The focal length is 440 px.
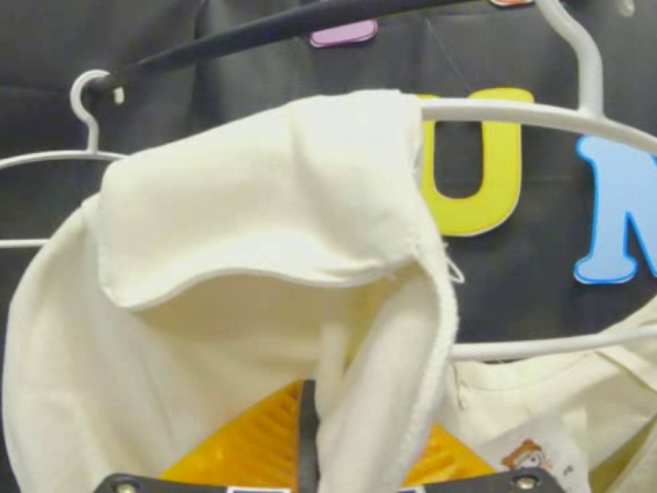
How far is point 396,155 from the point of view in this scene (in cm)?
10.7

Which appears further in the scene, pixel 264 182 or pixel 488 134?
pixel 488 134

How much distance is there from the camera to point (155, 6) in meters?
0.99

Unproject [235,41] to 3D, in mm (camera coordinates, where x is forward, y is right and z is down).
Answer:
(266, -67, -161)

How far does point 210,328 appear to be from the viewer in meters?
0.14

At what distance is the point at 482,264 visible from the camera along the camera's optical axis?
814 millimetres

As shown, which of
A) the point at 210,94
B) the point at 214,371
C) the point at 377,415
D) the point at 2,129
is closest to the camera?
the point at 377,415

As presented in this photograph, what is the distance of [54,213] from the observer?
87.2cm

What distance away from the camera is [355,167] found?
0.11 metres

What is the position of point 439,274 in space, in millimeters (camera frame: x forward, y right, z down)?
(95, 25, 8)

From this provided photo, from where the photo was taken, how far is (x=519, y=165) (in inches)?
29.73

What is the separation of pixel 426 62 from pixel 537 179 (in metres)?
0.38

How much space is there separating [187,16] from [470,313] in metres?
1.20

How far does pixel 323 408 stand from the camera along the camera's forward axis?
0.13 metres

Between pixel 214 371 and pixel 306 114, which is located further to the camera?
pixel 214 371

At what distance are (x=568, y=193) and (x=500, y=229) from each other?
155mm

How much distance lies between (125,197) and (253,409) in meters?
0.08

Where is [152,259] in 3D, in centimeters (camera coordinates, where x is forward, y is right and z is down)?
(11.7, -5.0, 0.6)

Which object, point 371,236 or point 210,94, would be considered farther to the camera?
point 210,94

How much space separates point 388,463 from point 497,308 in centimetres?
78.8

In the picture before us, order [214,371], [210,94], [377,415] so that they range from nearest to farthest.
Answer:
1. [377,415]
2. [214,371]
3. [210,94]

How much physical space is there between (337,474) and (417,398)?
3.1cm

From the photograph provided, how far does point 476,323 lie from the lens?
2.709ft
